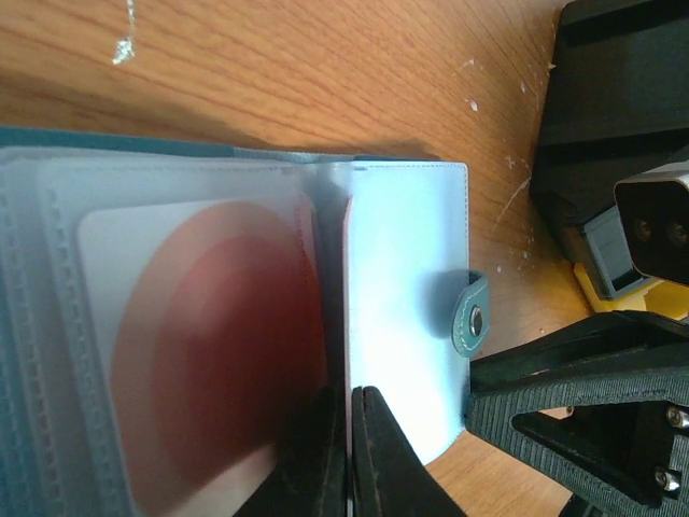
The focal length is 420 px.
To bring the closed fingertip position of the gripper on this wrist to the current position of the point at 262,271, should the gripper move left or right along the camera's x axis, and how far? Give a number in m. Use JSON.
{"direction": "left", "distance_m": 0.018}

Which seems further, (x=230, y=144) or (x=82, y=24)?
(x=230, y=144)

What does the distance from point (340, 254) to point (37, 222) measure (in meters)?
0.062

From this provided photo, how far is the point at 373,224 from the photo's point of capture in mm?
111

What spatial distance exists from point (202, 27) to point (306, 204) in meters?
0.042

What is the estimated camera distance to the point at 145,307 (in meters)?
0.072

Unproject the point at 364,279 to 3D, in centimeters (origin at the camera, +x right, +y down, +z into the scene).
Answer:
(0.6, 0.5, 11.1)

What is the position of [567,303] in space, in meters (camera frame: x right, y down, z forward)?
(0.174, 0.033, 0.321)

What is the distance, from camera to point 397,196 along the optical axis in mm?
117

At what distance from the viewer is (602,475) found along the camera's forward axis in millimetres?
142

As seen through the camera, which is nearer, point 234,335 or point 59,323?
point 59,323

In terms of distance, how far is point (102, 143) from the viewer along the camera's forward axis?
2.77 inches

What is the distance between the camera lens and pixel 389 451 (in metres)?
0.064

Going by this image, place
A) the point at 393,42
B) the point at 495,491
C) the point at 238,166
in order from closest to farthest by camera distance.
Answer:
the point at 238,166 < the point at 393,42 < the point at 495,491

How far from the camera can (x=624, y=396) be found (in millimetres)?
133

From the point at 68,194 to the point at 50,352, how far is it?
0.078 feet

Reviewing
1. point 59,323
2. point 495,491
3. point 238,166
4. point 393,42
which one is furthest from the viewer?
point 495,491

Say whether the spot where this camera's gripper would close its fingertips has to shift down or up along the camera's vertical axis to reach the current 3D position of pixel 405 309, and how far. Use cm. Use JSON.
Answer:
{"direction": "up", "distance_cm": 2.0}

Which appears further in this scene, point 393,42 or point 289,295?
point 393,42

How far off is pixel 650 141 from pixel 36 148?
24.5cm

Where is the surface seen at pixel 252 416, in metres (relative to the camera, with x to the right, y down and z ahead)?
(-0.019, 0.034, 0.090)

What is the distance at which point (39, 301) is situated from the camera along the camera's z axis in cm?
6.1

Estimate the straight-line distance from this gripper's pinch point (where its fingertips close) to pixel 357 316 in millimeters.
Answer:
26

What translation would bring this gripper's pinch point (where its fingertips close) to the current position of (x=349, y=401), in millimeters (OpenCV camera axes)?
(0, -6, -8)

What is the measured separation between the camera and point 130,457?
7.1cm

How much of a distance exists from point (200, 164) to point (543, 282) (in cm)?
25.0
